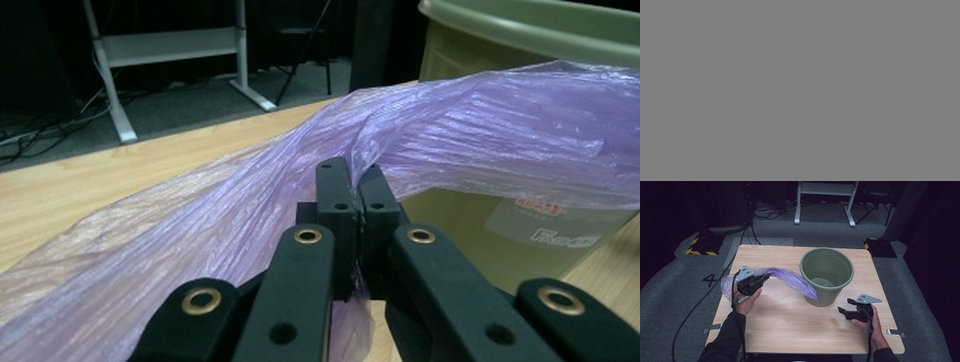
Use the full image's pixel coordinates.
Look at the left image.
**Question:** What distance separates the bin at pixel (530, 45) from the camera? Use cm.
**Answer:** About 15.8 centimetres.

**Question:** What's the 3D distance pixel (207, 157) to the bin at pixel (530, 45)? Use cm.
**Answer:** About 33.3 centimetres.

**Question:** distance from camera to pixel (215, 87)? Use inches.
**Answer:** About 83.9 inches.

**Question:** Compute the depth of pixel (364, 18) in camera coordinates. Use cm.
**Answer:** About 143.4 centimetres.

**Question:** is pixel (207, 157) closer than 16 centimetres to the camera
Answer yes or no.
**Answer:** No.

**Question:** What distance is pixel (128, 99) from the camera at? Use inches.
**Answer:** About 73.4 inches.

